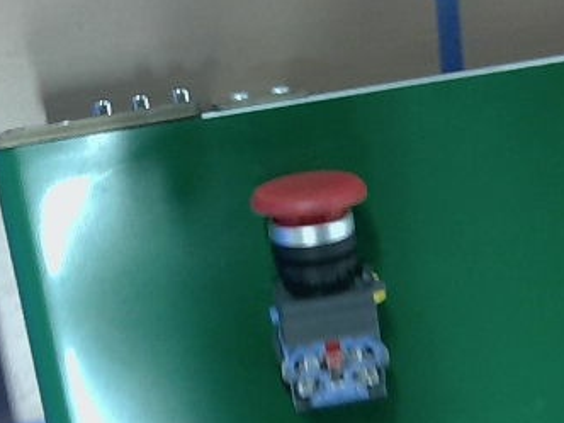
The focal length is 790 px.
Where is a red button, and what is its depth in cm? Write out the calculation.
Location: (316, 197)
Edge pixels: (252, 198), (364, 198)
Size in the image = 364 - 252 = 112 px
True size ~ 4.0 cm
Depth = focal length * true size / size in the image = 790 * 4.0 / 112 = 28.2 cm
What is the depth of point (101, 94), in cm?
34.9
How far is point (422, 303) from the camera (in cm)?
29.5
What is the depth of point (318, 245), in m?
0.277
